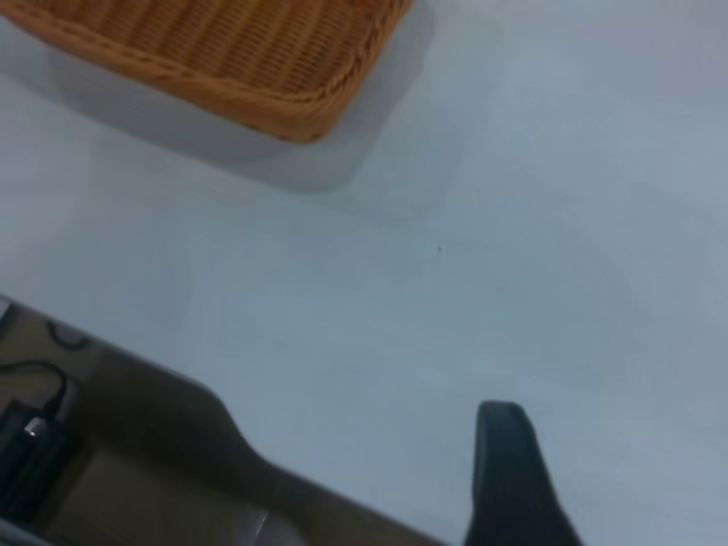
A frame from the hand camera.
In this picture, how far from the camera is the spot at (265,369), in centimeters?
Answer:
42.9 cm, roughly.
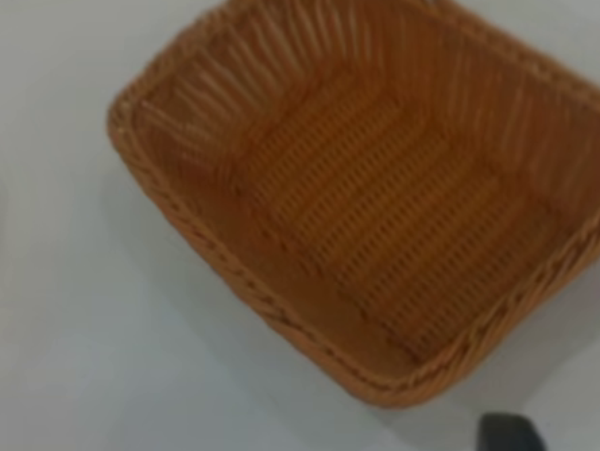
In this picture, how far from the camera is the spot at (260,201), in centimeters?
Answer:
55.5 cm, roughly.
